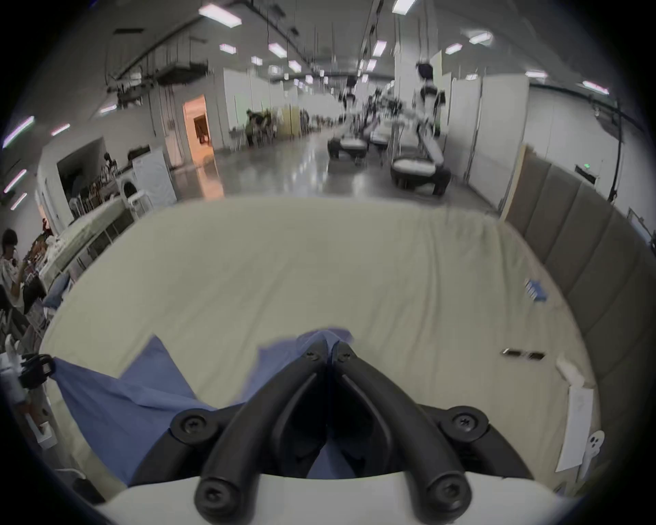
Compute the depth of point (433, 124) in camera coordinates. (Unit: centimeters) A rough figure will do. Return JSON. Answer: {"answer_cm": 158}
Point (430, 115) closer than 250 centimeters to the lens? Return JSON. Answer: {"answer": true}
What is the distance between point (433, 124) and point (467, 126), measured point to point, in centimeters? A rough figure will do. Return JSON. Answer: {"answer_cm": 129}
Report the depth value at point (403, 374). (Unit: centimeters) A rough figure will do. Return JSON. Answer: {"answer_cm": 25}
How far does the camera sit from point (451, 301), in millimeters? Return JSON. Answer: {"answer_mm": 346}
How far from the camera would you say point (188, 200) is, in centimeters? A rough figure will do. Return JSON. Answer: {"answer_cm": 233}
